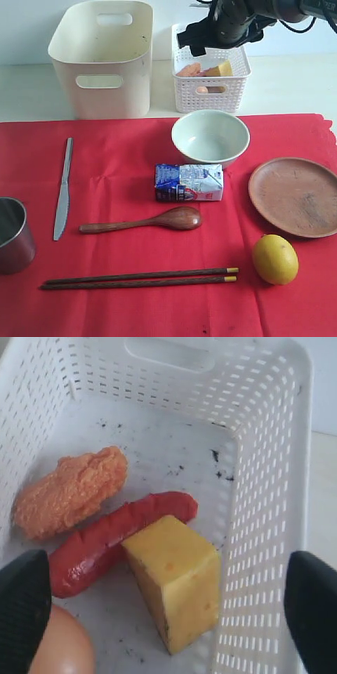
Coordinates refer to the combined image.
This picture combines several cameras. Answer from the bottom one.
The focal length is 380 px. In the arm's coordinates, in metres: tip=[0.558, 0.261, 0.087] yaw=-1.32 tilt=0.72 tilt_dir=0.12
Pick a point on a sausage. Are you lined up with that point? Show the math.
Sausage: at (117, 534)
Spot straight below the gripper: (151, 589)
Error right in the image ≈ -0.017 m
Error up in the image ≈ 0.030 m
Image right, in the arm's axes = (cos(yaw), sin(yaw)) = (cos(-1.32), sin(-1.32)) = (0.248, -0.969)
Image up, in the arm's axes = (-sin(yaw), cos(yaw)) = (0.969, 0.248)
Move = error right × image right + error up × image up = -0.017 × (0.248, -0.969) + 0.030 × (0.969, 0.248) = (0.025, 0.024) m
Target = tip + move = (0.558, 0.261) + (0.025, 0.024) = (0.583, 0.285) m
Distance to move = √(0.025² + 0.024²) = 0.035 m
Lined up (within 0.02 m)? 0.035 ≥ 0.02, so no
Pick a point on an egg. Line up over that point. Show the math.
Egg: at (63, 646)
Spot straight below the gripper: (151, 589)
Error right in the image ≈ -0.038 m
Error up in the image ≈ -0.023 m
Image right, in the arm's axes = (cos(yaw), sin(yaw)) = (cos(-1.32), sin(-1.32)) = (0.248, -0.969)
Image up, in the arm's axes = (-sin(yaw), cos(yaw)) = (0.969, 0.248)
Move = error right × image right + error up × image up = -0.038 × (0.248, -0.969) + (-0.023) × (0.969, 0.248) = (-0.032, 0.031) m
Target = tip + move = (0.558, 0.261) + (-0.032, 0.031) = (0.526, 0.292) m
Distance to move = √((-0.032)² + 0.031²) = 0.045 m
Lined up before the move (within 0.02 m)? 0.045 ≥ 0.02, so no
